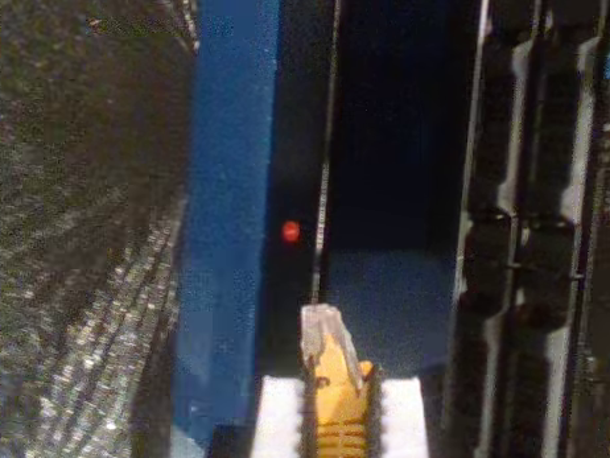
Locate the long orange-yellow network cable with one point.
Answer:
(337, 432)

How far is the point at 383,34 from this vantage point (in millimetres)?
399

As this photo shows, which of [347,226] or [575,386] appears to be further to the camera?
[347,226]

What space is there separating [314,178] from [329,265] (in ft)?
0.159

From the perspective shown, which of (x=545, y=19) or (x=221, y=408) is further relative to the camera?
(x=221, y=408)

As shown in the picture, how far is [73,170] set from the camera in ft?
1.056

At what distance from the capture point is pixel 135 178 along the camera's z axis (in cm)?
34.2

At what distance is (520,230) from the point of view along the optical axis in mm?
327

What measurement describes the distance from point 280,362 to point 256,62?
164 mm

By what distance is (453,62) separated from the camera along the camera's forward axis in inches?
14.23

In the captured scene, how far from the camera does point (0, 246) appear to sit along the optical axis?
305mm

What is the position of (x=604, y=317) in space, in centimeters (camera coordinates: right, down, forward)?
(11.4, 3.4, 30.3)

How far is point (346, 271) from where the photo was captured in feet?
1.470

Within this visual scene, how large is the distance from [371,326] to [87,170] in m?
0.212

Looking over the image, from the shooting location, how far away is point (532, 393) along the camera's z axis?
32.2 centimetres

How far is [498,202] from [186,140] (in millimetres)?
139

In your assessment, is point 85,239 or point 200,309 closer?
point 85,239

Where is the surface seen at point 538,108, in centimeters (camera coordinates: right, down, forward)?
(9.4, -4.8, 32.0)
